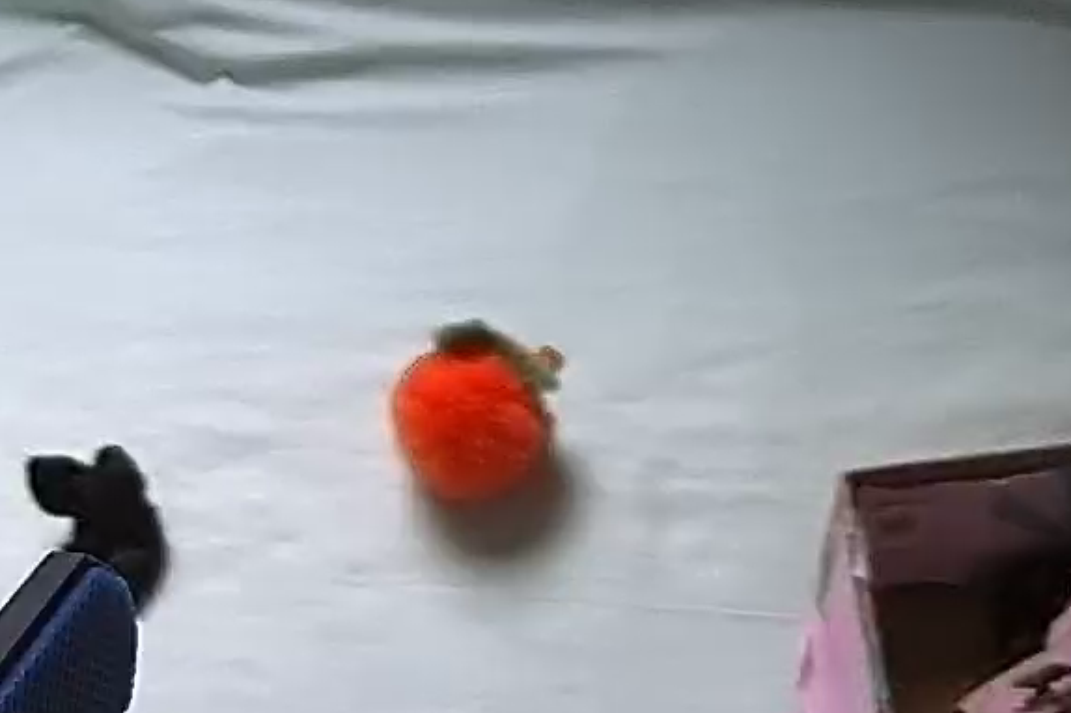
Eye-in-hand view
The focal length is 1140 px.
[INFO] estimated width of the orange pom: 71 mm.
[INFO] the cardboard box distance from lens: 426 mm.
